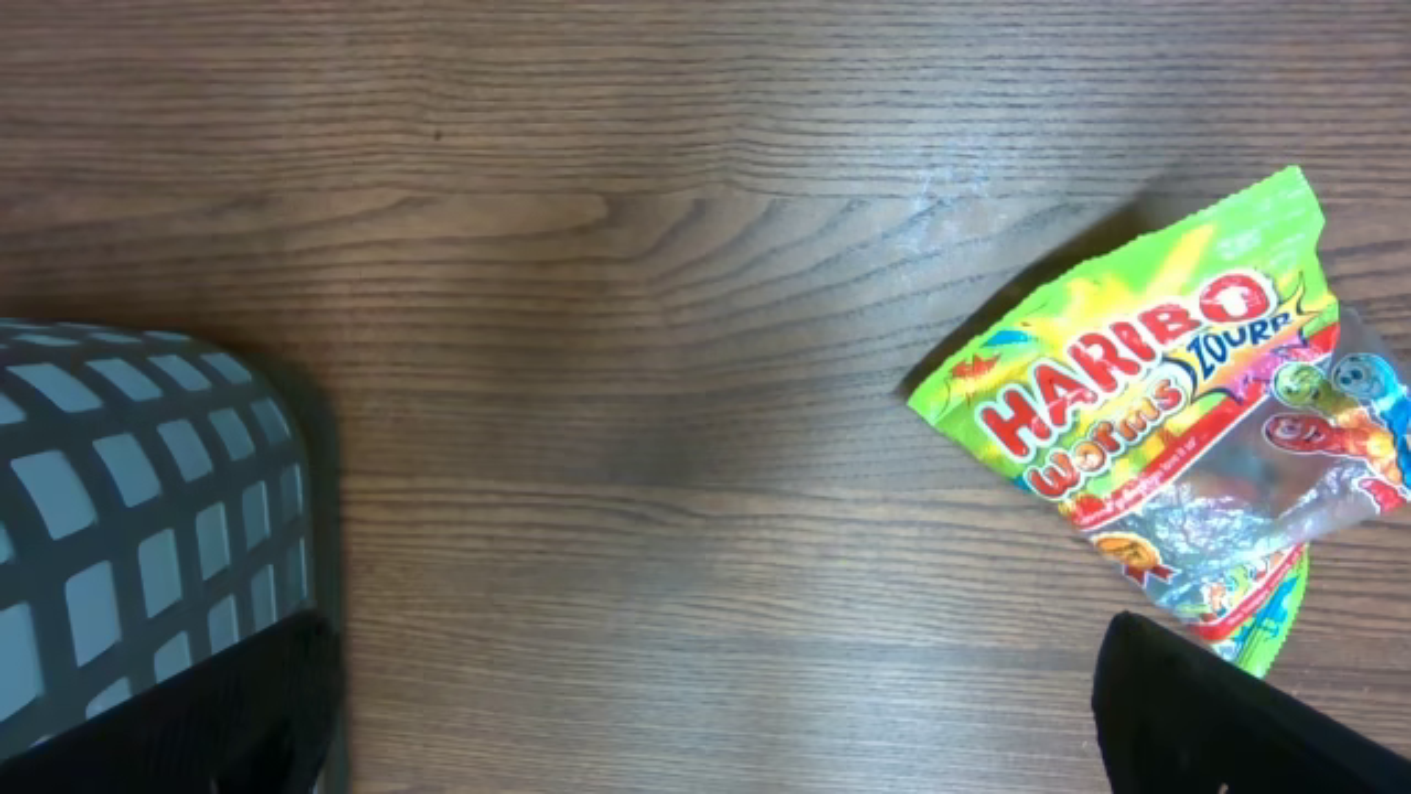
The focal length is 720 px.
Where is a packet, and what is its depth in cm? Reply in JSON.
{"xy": [1178, 398], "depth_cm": 26.2}
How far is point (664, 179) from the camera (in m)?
0.287
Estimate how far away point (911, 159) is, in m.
0.277
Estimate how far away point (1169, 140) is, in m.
0.268
